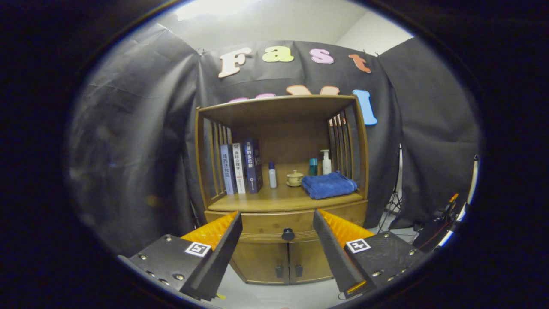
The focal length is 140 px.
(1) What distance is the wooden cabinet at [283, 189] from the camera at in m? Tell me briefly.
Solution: The camera is 0.626 m from the wooden cabinet at [283, 189].
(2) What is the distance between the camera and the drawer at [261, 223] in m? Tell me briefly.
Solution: 0.393 m, roughly.
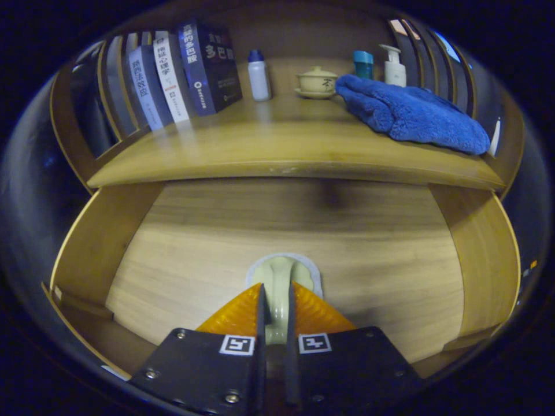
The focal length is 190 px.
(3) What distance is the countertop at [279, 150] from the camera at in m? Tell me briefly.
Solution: The camera is 0.143 m from the countertop at [279, 150].
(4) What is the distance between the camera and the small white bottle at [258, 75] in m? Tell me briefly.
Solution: 0.259 m, roughly.
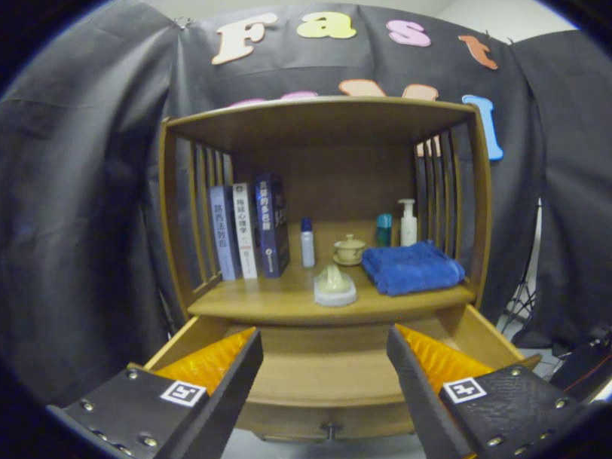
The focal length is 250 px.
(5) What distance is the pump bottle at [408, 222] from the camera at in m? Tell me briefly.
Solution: The camera is 0.603 m from the pump bottle at [408, 222].
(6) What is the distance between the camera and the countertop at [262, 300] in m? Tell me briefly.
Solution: 0.438 m, roughly.
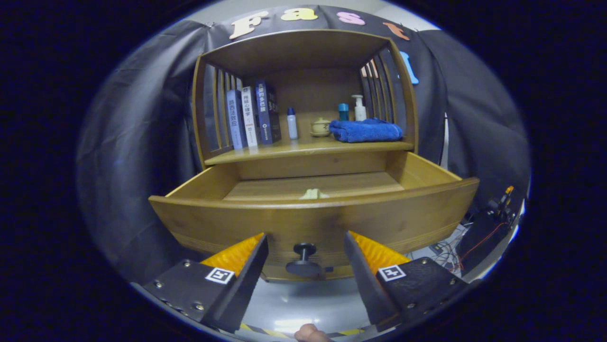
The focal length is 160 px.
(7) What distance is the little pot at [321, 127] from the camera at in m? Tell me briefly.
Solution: The camera is 0.527 m from the little pot at [321, 127].
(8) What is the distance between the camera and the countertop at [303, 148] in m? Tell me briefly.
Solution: 0.348 m, roughly.
